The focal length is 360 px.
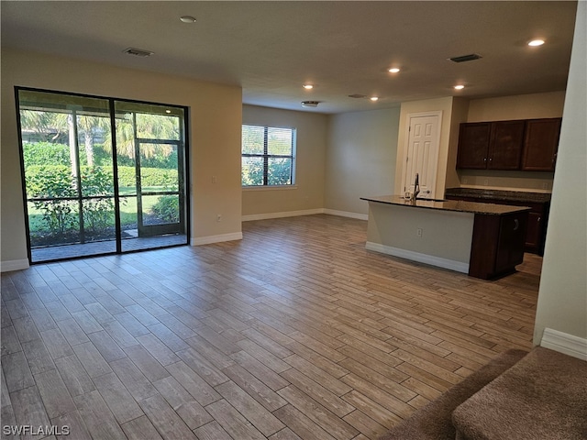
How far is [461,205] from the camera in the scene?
4.96m

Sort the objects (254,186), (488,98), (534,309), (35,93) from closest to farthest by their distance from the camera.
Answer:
(534,309), (35,93), (488,98), (254,186)

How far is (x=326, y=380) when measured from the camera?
2355mm

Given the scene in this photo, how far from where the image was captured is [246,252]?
5605 mm

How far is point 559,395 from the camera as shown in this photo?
1.74 metres

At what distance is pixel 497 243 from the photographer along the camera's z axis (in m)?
4.41

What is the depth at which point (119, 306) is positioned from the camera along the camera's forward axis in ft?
11.3

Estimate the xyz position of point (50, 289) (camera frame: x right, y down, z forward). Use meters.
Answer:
(-2.55, 0.73, 3.83)

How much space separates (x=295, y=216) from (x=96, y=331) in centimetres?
666

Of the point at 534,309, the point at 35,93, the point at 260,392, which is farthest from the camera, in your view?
the point at 35,93

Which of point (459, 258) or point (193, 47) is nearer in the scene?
point (193, 47)

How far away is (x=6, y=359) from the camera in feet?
8.20

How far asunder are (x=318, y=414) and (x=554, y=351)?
142 cm

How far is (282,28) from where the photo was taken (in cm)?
329

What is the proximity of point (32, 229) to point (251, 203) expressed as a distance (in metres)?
4.58

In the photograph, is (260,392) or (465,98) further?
(465,98)

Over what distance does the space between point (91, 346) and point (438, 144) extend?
20.7ft

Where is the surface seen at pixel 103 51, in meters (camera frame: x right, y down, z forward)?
(-2.18, -1.93, 4.16)

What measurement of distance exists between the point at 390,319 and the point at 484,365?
2.87 feet

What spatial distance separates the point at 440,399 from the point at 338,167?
7.76 m

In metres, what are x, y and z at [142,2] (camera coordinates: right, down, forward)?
(-1.17, -1.69, 2.81)

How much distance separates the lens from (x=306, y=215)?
9547 millimetres
